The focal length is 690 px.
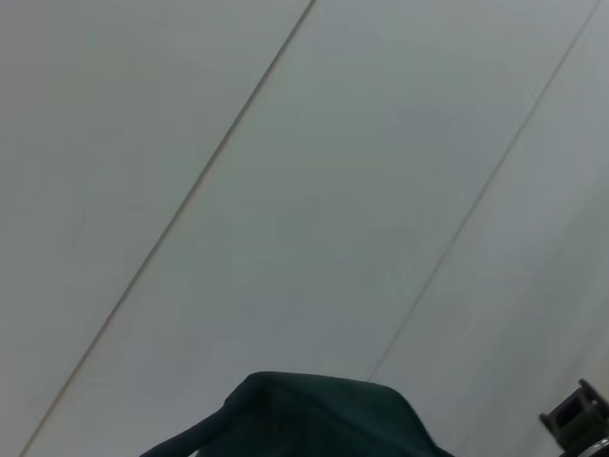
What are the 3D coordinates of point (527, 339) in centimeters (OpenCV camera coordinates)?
(34.5, 17.2, 107.8)

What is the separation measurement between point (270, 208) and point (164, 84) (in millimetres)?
155

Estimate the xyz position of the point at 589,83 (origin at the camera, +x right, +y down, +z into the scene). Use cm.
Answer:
(35.3, -18.0, 87.1)

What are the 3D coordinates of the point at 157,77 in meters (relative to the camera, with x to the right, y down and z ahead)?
(-0.099, -0.101, 0.468)

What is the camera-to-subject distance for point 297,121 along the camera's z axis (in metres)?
0.567

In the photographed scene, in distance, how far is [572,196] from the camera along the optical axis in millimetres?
974

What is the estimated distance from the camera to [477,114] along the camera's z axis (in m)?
0.738

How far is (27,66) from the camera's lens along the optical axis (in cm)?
40.9

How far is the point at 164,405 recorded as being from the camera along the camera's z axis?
0.595m

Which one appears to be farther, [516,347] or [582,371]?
[582,371]

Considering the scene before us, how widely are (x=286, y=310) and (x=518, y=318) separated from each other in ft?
1.640

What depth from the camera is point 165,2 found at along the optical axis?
451 mm

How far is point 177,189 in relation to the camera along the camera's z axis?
1.685 ft

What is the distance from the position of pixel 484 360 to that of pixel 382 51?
56.4cm

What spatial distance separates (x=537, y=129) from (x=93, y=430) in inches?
23.50

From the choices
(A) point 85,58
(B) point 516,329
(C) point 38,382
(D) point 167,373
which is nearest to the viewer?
(A) point 85,58

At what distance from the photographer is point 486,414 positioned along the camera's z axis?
1.086 meters

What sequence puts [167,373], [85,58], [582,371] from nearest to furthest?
1. [85,58]
2. [167,373]
3. [582,371]

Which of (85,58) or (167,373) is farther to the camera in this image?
(167,373)

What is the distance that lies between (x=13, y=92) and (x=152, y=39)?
0.096 meters

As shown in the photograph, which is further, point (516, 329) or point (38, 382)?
point (516, 329)

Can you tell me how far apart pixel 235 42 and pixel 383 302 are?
1.206 ft

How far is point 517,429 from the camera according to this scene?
1.203m
